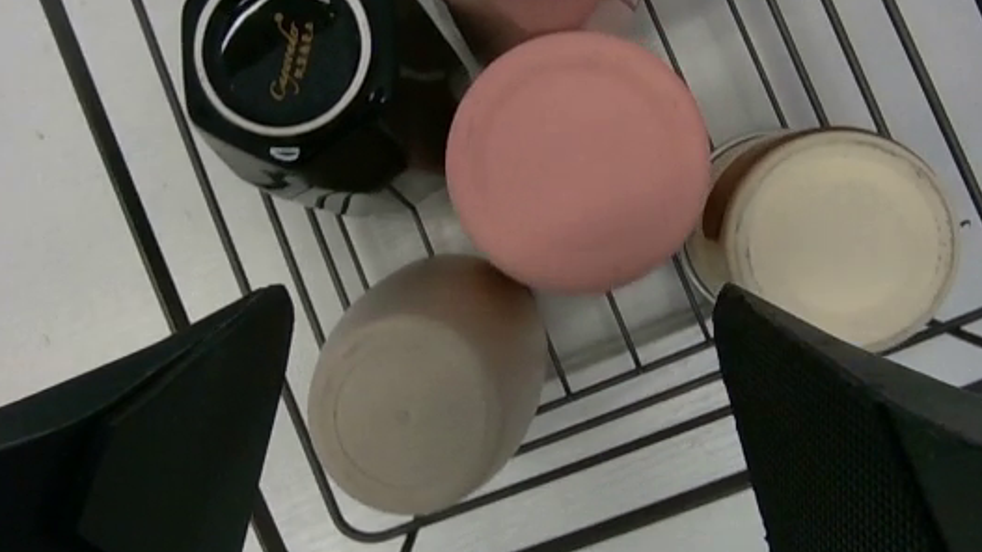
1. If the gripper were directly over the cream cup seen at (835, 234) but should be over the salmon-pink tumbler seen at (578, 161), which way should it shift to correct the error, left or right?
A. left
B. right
A. left
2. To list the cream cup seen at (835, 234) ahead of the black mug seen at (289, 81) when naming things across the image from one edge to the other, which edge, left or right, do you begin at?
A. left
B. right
B. right
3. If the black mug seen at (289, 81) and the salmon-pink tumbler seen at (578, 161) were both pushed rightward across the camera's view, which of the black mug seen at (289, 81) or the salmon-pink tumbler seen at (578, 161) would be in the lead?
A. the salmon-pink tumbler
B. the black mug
A. the salmon-pink tumbler
